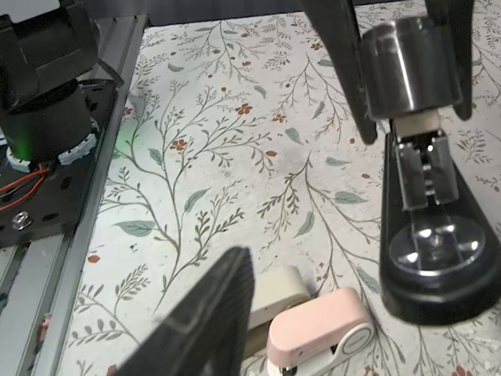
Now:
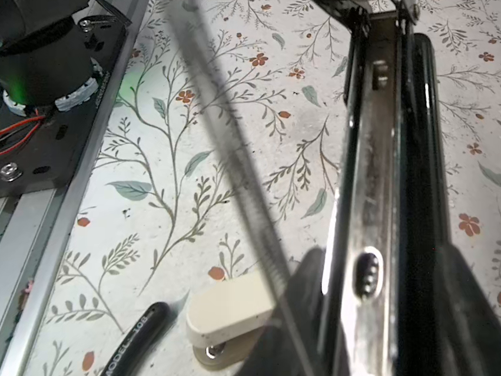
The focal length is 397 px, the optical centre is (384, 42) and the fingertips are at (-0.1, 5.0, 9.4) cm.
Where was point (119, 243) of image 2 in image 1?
[130, 273]
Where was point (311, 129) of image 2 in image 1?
[296, 164]
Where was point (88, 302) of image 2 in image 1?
[105, 325]
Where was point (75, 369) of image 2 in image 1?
out of view
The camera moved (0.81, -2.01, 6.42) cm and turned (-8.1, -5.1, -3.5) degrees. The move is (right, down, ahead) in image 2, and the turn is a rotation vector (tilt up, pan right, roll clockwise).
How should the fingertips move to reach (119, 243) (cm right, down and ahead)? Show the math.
In image 1: (130, 273)
Lens distortion: small
With the camera's turn undone = (130, 273) rotated by (8.1, 5.1, 3.5) degrees = (181, 181)
Disparity in x = 181 − 119 = 62 px
Pixels from centre = 181 − 384 = -203 px
Depth = (focal length × move right − pixels from centre × move ahead) / disparity = (397 × 0.81 − (-203) × 6.42) / 62 = (321.57 − (-1303.26)) / 62 = 1624.83 / 62 = 26.2 cm
Right of the camera ≈ -17.5 cm
Down from the camera ≈ 12.4 cm
From the fingertips = (right, down, depth) − fingertips = (-17.5, 12.4, 26.2) − (-0.1, 5.0, 9.4) = (-17.4, 7.4, 16.8) cm
Between the fingers? no
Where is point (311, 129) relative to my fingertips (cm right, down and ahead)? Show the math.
In image 1: (296, 164)
Lens distortion: small, but non-square pixels can throw off triangulation
Depth by eye ≈ 35.1 cm
Right of the camera ≈ -6.4 cm
Down from the camera ≈ 7.2 cm
From the fingertips = (right, down, depth) − fingertips = (-6.4, 7.2, 35.1) − (-0.1, 5.0, 9.4) = (-6.3, 2.2, 25.7) cm
Between the fingers? no
